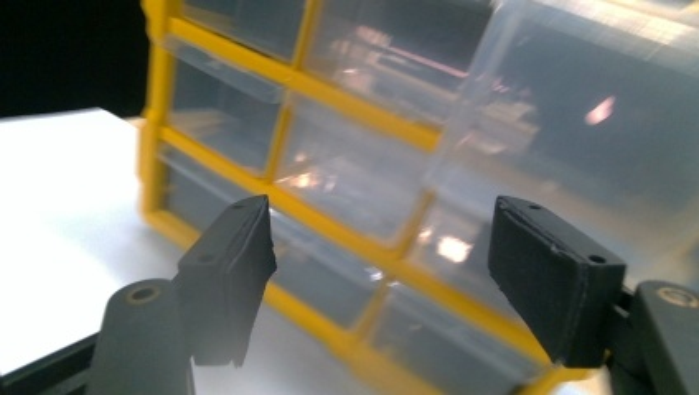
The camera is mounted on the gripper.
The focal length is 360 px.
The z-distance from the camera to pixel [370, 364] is 298 mm.
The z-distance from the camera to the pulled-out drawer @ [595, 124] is 183 mm.
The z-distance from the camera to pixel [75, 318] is 275 mm.
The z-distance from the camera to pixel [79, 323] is 273 mm.
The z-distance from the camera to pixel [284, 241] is 315 mm.
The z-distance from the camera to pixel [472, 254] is 240 mm.
